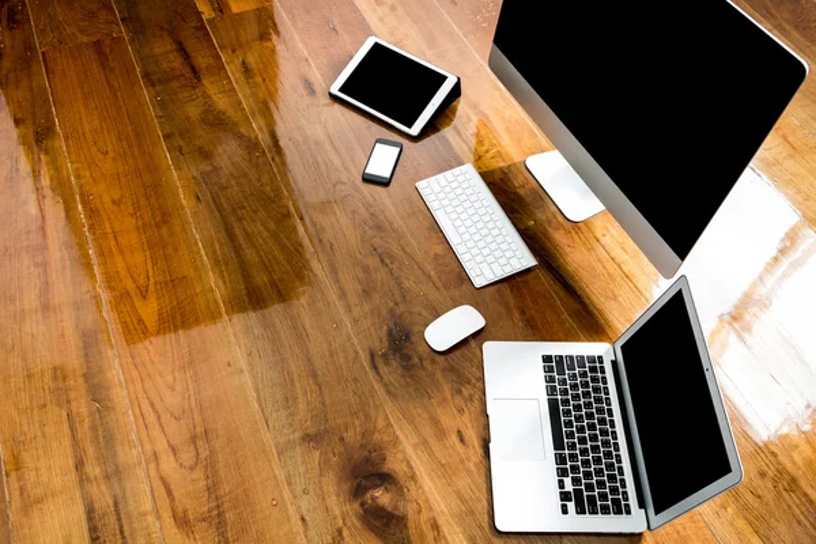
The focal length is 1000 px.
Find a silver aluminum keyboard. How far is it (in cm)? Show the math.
Pixel: (475, 225)
Opposite edges: (438, 174), (510, 274)
Size in the image = √((510 - 438)² + (274 - 174)²) = 123 px
Physical size ≈ 22.8 cm
Distance from the camera = focal length × physical size / size in the image = 1000 × 22.8 / 123 = 185.4 cm
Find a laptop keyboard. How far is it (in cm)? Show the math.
Pixel: (585, 437)
Opposite edges: (569, 355), (600, 514)
Size in the image = √((600 - 569)² + (514 - 355)²) = 162 px
Physical size ≈ 26.5 cm
Distance from the camera = focal length × physical size / size in the image = 1000 × 26.5 / 162 = 163.6 cm
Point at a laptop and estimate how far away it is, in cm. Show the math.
Pixel: (608, 426)
Opposite edges: (491, 469), (717, 388)
Size in the image = √((717 - 491)² + (469 - 388)²) = 240 px
Physical size ≈ 38.6 cm
Distance from the camera = focal length × physical size / size in the image = 1000 × 38.6 / 240 = 160.8 cm
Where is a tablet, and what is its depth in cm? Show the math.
Pixel: (393, 86)
Opposite edges: (342, 72), (448, 98)
Size in the image = √((448 - 342)² + (98 - 72)²) = 109 px
Physical size ≈ 22.1 cm
Distance from the camera = focal length × physical size / size in the image = 1000 × 22.1 / 109 = 202.8 cm
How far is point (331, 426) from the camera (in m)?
1.682
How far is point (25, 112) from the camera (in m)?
2.061
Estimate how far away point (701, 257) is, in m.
1.827
